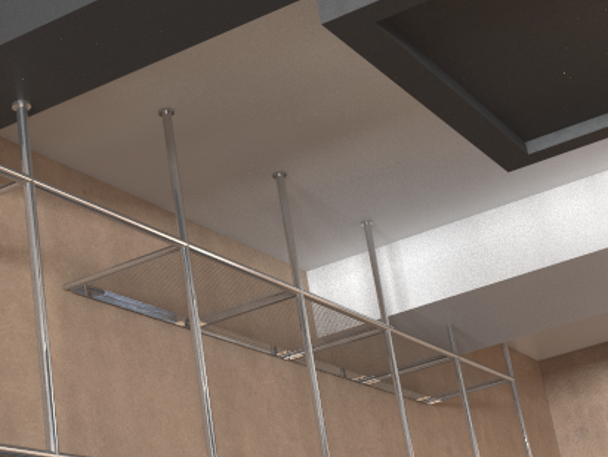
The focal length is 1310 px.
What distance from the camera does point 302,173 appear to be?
3.77 metres

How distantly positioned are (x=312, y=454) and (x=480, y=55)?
2.37 m

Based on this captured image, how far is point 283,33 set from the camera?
9.85ft

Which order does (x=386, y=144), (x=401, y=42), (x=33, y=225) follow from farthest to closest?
1. (x=386, y=144)
2. (x=33, y=225)
3. (x=401, y=42)

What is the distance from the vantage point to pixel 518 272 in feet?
13.8

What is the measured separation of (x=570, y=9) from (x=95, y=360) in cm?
176

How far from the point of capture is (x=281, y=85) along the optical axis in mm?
3240

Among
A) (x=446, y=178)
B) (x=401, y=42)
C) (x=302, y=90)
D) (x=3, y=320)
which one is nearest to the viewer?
(x=401, y=42)

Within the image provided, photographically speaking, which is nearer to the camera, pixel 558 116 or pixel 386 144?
pixel 558 116

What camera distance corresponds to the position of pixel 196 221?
3983 millimetres

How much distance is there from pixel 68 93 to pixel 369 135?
3.60 ft

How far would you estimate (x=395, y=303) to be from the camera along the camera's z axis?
438 centimetres

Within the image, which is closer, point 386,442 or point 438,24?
point 438,24

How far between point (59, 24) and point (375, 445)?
256cm

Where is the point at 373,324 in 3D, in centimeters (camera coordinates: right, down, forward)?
(21, 29, 400)

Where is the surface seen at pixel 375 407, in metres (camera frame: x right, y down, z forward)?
(0.26, 0.65, 4.74)

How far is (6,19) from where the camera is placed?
8.24 ft

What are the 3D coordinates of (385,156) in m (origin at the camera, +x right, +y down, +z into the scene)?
(0.23, -0.21, 3.75)

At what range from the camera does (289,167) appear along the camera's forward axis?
372 cm

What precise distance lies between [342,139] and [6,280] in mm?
1012

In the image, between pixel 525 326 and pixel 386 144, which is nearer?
pixel 386 144

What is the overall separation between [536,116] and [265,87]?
41.6 inches

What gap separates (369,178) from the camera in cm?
388
